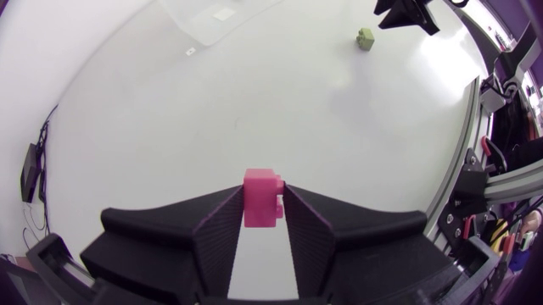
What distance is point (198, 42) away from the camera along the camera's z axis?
33.9 cm

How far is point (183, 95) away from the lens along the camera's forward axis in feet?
0.994

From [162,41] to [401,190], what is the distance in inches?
21.52

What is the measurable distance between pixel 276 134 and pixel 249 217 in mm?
169

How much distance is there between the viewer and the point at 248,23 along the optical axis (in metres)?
0.343

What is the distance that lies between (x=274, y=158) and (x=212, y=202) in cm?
19.1

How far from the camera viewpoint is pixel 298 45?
31.3cm

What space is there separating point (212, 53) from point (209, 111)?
12.2cm

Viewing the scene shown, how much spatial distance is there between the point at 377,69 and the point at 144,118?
428 millimetres

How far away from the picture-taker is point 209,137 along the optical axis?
0.904ft

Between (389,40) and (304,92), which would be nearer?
(304,92)

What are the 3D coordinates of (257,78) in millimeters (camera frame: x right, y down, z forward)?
(-10, -96, 298)

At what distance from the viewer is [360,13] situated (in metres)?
0.335

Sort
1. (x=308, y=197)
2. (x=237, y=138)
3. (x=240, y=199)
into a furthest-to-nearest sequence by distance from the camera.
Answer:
(x=237, y=138) → (x=240, y=199) → (x=308, y=197)

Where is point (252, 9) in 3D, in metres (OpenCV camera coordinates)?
(-0.025, -0.284, 0.356)

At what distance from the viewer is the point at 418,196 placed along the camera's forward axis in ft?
0.715

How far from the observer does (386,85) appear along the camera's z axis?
276 millimetres

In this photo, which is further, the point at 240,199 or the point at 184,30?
the point at 184,30

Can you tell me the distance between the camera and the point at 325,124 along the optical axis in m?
0.265

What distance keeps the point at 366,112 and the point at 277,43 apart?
0.194 metres

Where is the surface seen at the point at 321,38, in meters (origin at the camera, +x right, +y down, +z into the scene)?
(0.110, -0.187, 0.315)

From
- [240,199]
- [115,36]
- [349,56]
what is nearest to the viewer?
[240,199]

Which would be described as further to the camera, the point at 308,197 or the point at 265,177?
the point at 265,177
